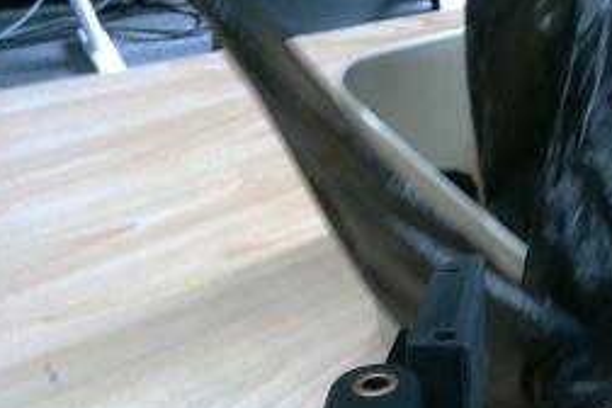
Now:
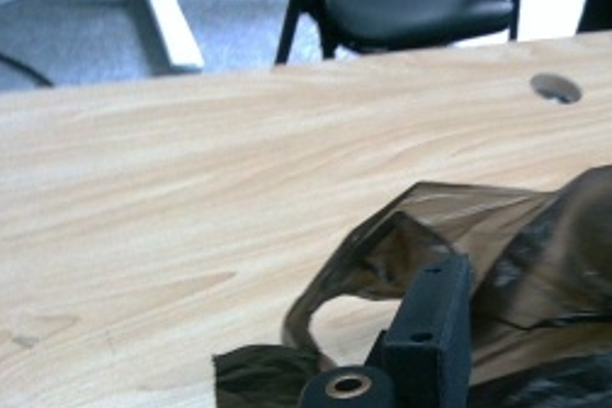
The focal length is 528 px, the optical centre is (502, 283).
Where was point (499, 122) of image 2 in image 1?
hidden
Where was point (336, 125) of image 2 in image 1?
[233, 100]
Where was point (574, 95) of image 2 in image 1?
hidden
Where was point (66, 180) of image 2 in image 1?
out of view
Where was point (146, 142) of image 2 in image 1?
[49, 131]
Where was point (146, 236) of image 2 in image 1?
[50, 204]
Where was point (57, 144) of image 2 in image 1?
out of view
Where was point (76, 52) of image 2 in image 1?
hidden
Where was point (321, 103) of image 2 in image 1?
[219, 84]
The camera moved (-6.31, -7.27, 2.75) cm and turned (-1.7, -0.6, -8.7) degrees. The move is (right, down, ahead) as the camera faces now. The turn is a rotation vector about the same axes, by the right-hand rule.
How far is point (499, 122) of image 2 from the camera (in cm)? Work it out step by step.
Same point in image 1: hidden, so can't triangulate
Depth by eye ~ 43.6 cm
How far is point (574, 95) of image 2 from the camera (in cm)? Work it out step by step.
Same point in image 1: hidden, so can't triangulate
Depth by eye ~ 49.5 cm
